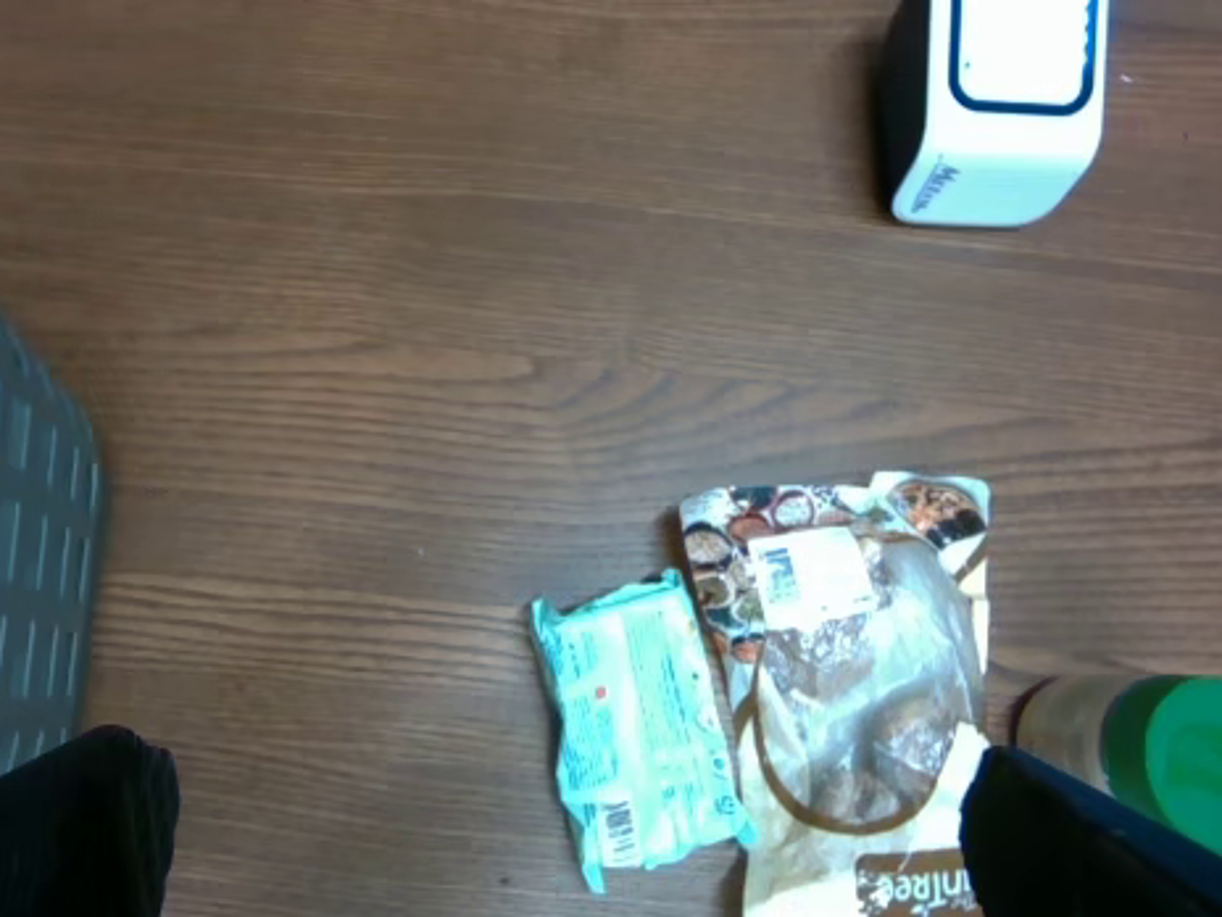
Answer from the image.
breadth of the teal snack packet @ column 646, row 786 - 0.07 metres.
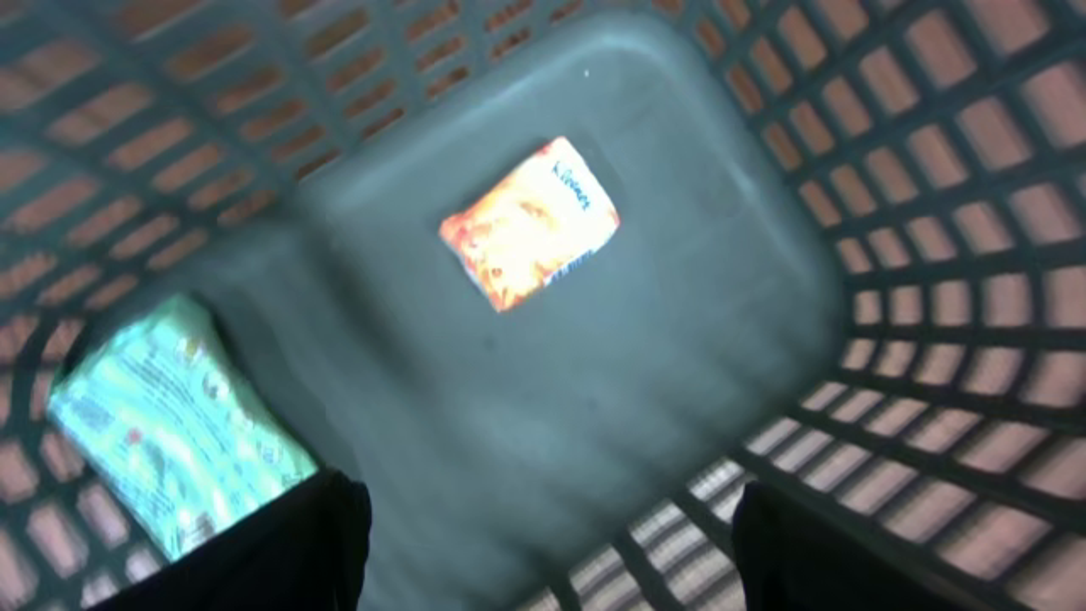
breadth of the orange plastic Kleenex tissue pack @ column 540, row 221 - 0.05 metres.
